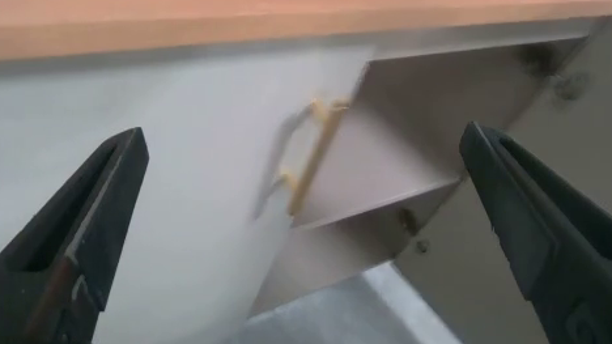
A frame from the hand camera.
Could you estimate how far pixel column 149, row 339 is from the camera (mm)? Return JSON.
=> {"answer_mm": 600}
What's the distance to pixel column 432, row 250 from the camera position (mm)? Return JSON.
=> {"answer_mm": 867}
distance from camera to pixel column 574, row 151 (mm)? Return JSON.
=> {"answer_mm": 612}
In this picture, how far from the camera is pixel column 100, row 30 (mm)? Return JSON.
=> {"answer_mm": 174}
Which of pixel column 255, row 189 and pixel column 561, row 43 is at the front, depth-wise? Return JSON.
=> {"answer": "pixel column 255, row 189"}
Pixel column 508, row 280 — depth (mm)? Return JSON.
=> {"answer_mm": 764}
